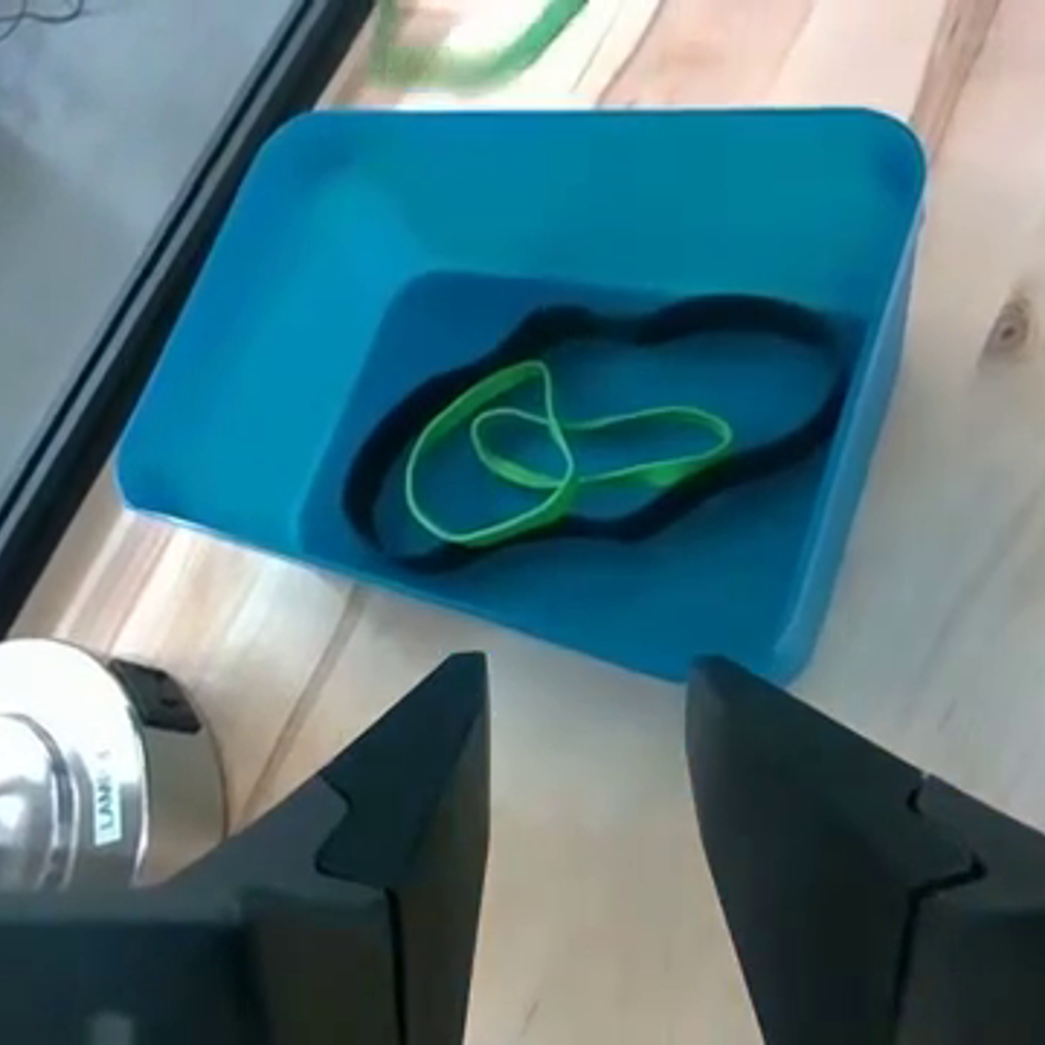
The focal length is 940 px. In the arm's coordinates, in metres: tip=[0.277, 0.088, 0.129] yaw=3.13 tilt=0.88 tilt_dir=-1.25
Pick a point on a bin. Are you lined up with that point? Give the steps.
Bin: pixel (526, 132)
Going straight down, the gripper lands at: (756, 845)
Error right in the picture ≈ -0.028 m
Error up in the picture ≈ 0.166 m
Picture right, in the arm's axes = (cos(yaw), sin(yaw)) = (cos(3.13), sin(3.13)) = (-1.000, 0.012)
Picture up, in the arm's axes = (-sin(yaw), cos(yaw)) = (-0.012, -1.000)
Move = error right × picture right + error up × picture up = -0.028 × (-1.000, 0.012) + 0.166 × (-0.012, -1.000) = (0.026, -0.166) m
Goal = tip + move = (0.277, 0.088) + (0.026, -0.166) = (0.303, -0.078) m
Length of the move = √(0.026² + (-0.166)²) = 0.168 m
Lined up (within 0.02 m)? 0.168 ≥ 0.02, so no
